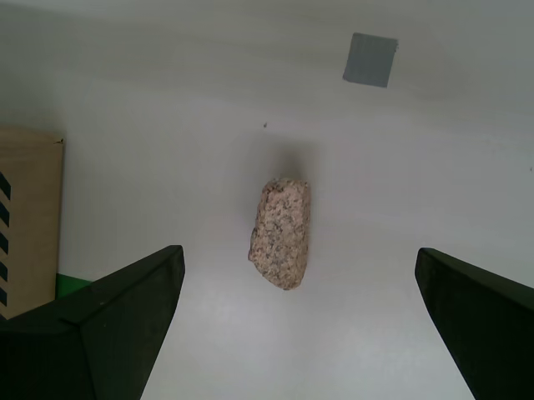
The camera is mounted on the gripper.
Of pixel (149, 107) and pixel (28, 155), pixel (28, 155) is higher.
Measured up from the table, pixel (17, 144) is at 1.4 inches.
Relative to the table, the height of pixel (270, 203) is 1.5 inches.
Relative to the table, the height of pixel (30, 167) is 1.1 inches.
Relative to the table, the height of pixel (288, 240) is 1.1 inches.
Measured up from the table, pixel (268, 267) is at 1.3 inches.
